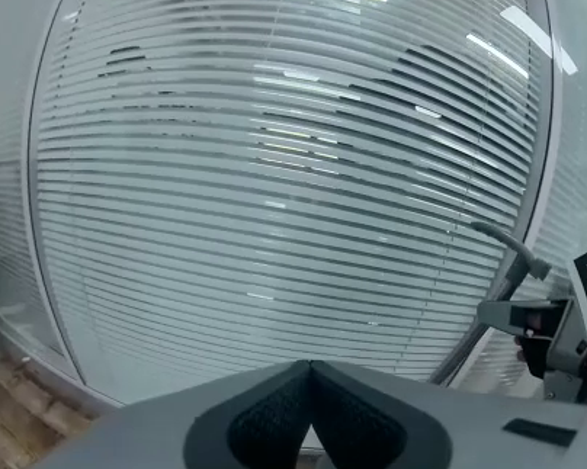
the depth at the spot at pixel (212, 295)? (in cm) 36.7 cm.
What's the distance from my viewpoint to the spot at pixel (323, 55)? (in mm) 271 mm.
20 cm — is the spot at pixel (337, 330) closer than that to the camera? No.
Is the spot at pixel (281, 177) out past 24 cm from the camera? Yes.
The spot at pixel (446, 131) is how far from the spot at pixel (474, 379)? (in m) 0.627 m.
